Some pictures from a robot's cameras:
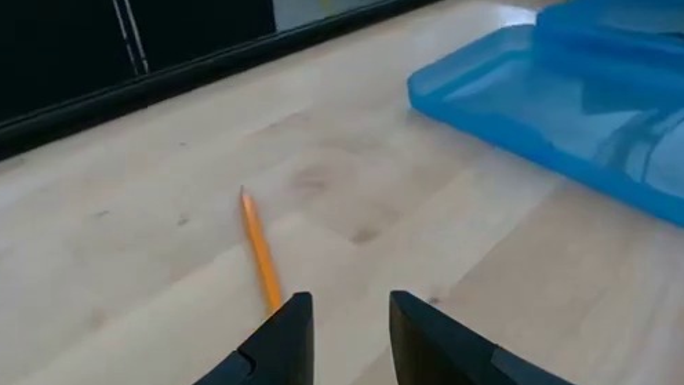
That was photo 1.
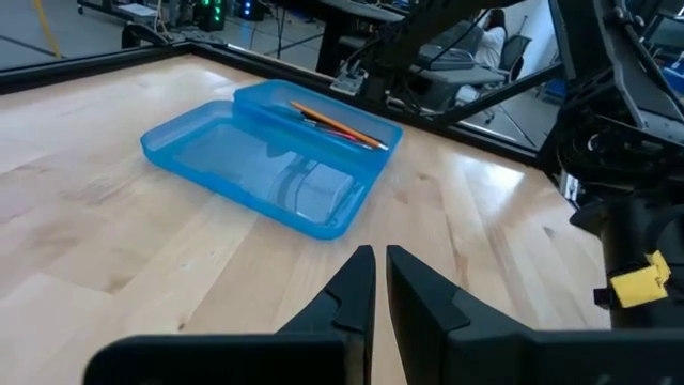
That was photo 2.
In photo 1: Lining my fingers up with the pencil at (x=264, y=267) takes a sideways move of 3.0 centimeters left.
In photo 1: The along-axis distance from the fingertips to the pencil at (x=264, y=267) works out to 9.5 centimeters.
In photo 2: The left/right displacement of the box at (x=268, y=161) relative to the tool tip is 9.6 centimeters left.
